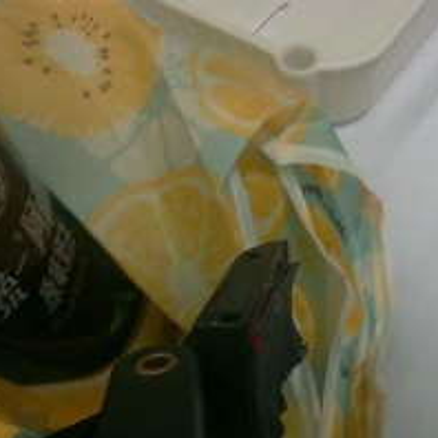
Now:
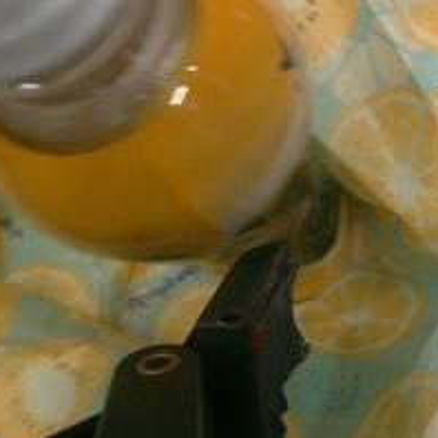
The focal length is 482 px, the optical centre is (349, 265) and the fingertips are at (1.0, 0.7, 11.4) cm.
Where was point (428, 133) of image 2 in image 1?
[216, 226]
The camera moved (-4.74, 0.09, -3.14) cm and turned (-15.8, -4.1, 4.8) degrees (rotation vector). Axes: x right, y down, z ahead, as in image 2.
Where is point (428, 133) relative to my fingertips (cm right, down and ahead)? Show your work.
Same point in image 1: (216, 226)
Lens distortion: small
Without the rotation = (216, 226) rotated by (15.8, 4.1, -4.8) degrees = (237, 98)
Disparity in x = 237 − 428 = -191 px
Pixels from centre = 237 − 349 = -112 px
Depth = (focal length × move right − pixels from centre × move ahead) / disparity = (482 × (-4.74) − (-112) × (-3.14)) / (-191) = (-2284.68 − 351.68) / (-191) = -2636.36 / (-191) = 13.8 cm
Right of the camera = (x − centre x) × depth / focal length = (428 − 349) × 13.8 / 482 = 2.3 cm
Down from the camera = (y − centre y) × depth / focal length = (133 − 265) × 13.8 / 482 = -3.8 cm
From the fingertips = (right, down, depth) − fingertips = (2.3, -3.8, 13.8) − (1.0, 0.7, 11.4) = (1.3, -4.5, 2.4) cm
If I closed now, would that point be between the fingertips? no
